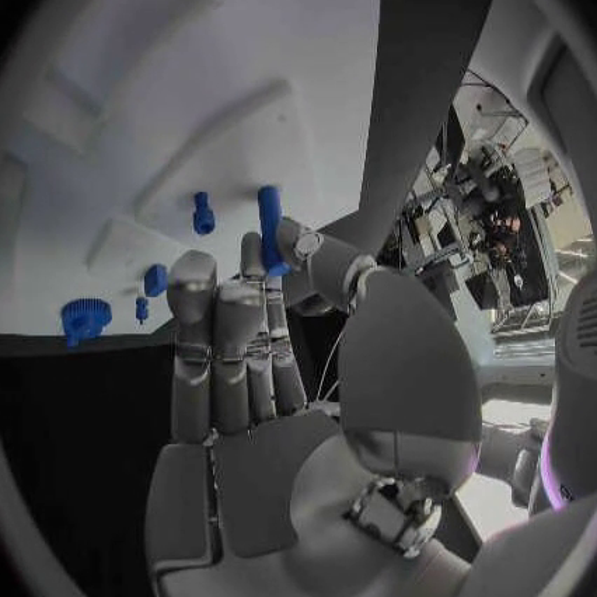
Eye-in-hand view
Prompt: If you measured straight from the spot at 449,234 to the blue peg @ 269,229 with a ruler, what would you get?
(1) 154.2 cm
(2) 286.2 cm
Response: 1

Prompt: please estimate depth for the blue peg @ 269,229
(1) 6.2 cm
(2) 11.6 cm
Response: 2

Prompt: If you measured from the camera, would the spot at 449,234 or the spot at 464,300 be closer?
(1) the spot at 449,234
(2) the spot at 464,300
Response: 1

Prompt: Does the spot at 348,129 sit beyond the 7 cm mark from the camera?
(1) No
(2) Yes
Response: 2

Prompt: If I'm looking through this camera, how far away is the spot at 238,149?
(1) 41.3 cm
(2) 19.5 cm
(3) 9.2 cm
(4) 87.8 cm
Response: 3

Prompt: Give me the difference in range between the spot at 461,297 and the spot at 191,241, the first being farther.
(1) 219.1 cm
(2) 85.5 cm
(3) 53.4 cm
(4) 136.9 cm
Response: 1

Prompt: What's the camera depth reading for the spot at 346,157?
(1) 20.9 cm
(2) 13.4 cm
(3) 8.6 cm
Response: 2

